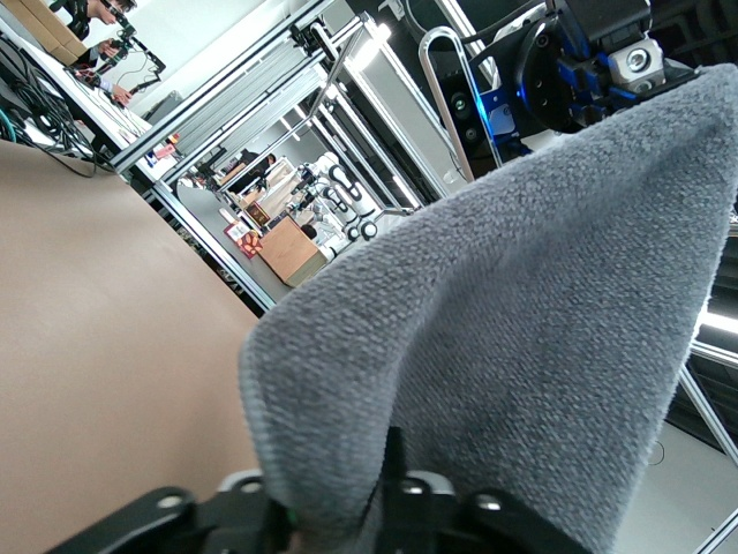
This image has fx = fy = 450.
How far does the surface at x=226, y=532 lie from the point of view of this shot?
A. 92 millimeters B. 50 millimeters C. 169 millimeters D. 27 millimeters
A
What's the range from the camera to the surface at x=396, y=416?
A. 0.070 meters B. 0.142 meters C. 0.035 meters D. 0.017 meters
B
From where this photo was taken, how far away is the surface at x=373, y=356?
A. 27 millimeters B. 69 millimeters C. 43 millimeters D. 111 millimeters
D
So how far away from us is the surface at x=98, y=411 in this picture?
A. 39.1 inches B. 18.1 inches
B
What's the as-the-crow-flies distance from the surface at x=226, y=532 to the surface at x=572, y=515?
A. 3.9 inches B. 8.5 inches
A
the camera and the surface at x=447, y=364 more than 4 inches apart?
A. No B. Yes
B
